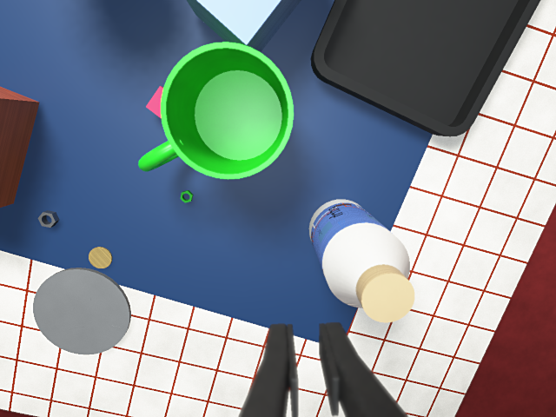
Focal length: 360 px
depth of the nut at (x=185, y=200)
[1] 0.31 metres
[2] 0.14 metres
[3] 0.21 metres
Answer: [1] 0.31 metres
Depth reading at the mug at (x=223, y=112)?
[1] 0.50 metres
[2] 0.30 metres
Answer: [2] 0.30 metres
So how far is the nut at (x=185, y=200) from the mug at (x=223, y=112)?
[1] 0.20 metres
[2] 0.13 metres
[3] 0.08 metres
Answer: [3] 0.08 metres
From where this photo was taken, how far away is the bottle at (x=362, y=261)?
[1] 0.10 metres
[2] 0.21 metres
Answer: [2] 0.21 metres
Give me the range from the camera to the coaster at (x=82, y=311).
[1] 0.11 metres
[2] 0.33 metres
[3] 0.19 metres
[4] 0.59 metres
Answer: [2] 0.33 metres
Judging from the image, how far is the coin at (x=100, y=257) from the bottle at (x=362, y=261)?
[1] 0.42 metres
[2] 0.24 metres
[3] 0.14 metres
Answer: [2] 0.24 metres
